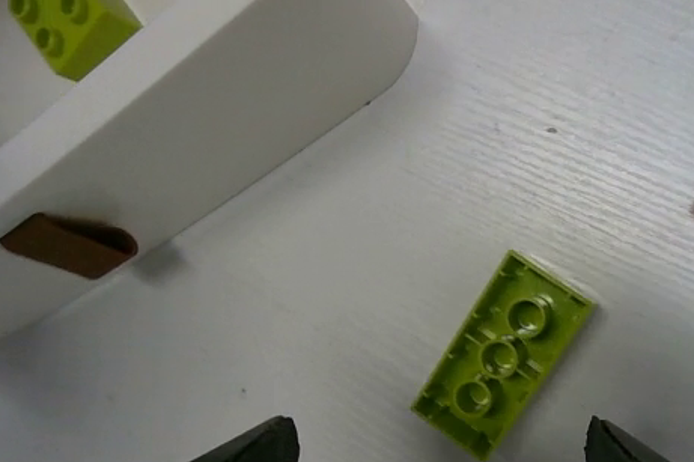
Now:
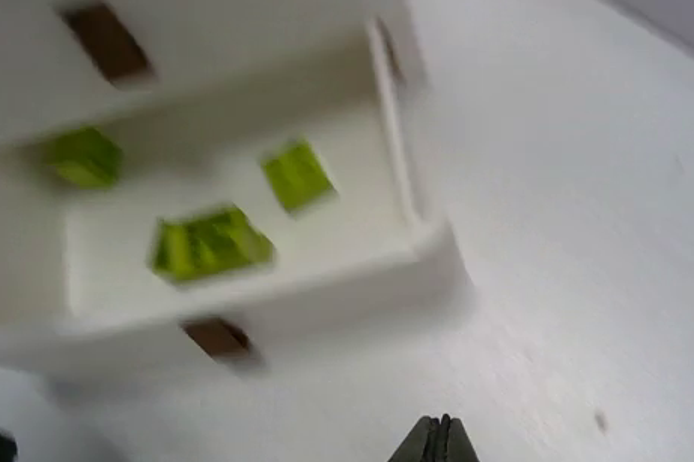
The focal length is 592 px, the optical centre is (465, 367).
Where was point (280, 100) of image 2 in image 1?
out of view
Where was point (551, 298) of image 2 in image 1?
[574, 17]
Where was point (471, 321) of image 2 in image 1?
[450, 100]
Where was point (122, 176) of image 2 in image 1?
out of view
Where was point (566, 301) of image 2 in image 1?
[602, 14]
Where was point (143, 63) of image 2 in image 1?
out of view
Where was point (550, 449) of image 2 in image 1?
[622, 280]
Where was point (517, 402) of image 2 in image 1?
[553, 217]
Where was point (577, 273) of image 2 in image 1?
out of view
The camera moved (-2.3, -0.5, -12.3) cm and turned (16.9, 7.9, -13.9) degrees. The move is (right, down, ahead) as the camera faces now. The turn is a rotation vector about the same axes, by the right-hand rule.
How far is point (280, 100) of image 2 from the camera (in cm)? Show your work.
In image 1: out of view, so can't triangulate
Depth by eye ~ 37.9 cm
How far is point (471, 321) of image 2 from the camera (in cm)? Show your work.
In image 1: (450, 100)
Lens distortion: small
Corrected for the turn = (450, 100) rotated by (-16.9, -7.9, 13.9) degrees = (412, 282)
Disparity in x = 412 - 471 = -59 px
Pixels from centre = 412 - 465 = -53 px
Depth = (focal length * move right - pixels from centre * move ahead) / disparity = (592 * (-2.3) - (-53) * (-12.3)) / (-59) = (-1361.6 - 651.9) / (-59) = -2013.5 / (-59) = 34.1 cm
